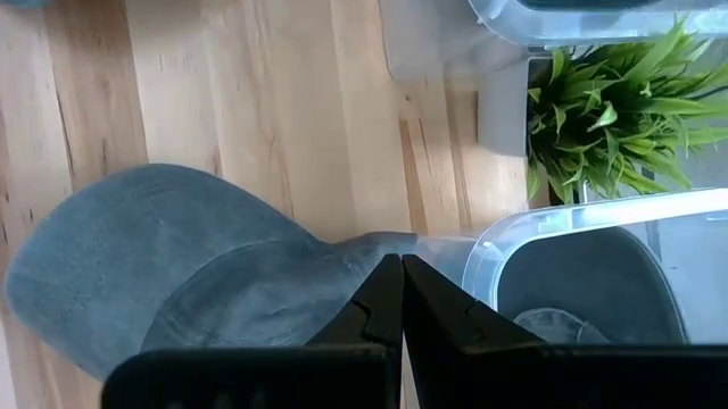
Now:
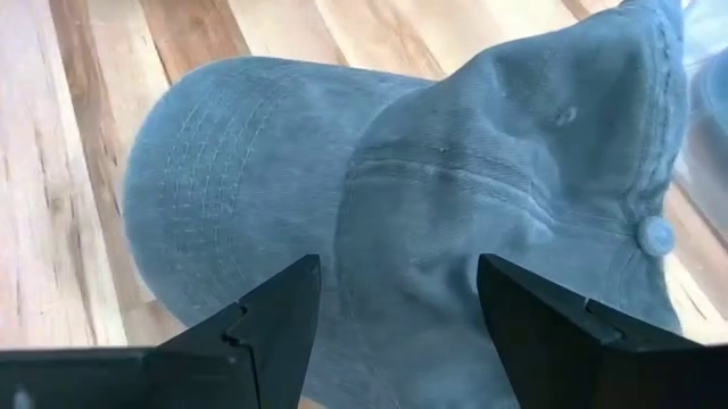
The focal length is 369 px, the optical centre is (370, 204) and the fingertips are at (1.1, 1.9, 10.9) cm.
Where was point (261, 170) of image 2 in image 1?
[106, 293]
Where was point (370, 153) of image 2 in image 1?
[171, 312]
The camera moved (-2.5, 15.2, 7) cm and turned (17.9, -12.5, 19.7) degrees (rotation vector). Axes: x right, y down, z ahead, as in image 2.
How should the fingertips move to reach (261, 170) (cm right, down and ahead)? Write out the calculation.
Match in image 1: (106, 293)
Lens distortion: small
Without the rotation = (106, 293) rotated by (-17.9, 12.5, -19.7) degrees = (245, 487)
Disparity in y = 487 - 170 = 317 px
Pixels from centre = 487 - 204 = 283 px
Depth = (focal length * move down - pixels from centre * move ahead) / disparity = (369 * 15.2 - 283 * 7) / 317 = (5608.8 - 1981) / 317 = 3627.8 / 317 = 11.4 cm
Right of the camera = (x - centre x) * depth / focal length = (261 - 370) * 11.4 / 369 = -3.4 cm
Down from the camera = (y - centre y) * depth / focal length = (170 - 204) * 11.4 / 369 = -1.1 cm
From the fingertips = (right, down, depth) - fingertips = (-3.4, -1.1, 11.4) - (1.1, 1.9, 10.9) = (-4.5, -3.0, 0.5) cm
Is that point where the fingertips would close? no
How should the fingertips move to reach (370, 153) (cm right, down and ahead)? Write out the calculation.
Match in image 1: (171, 312)
Lens distortion: small
Without the rotation = (171, 312) rotated by (-17.9, 12.5, -19.7) degrees = (310, 494)
Disparity in y = 494 - 153 = 341 px
Pixels from centre = 494 - 204 = 290 px
Depth = (focal length * move down - pixels from centre * move ahead) / disparity = (369 * 15.2 - 290 * 7) / 341 = (5608.8 - 2030) / 341 = 3578.8 / 341 = 10.5 cm
Right of the camera = (x - centre x) * depth / focal length = (370 - 370) * 10.5 / 369 = 0.0 cm
Down from the camera = (y - centre y) * depth / focal length = (153 - 204) * 10.5 / 369 = -1.5 cm
From the fingertips = (right, down, depth) - fingertips = (0.0, -1.5, 10.5) - (1.1, 1.9, 10.9) = (-1.1, -3.4, -0.4) cm
Is that point where the fingertips would close? no
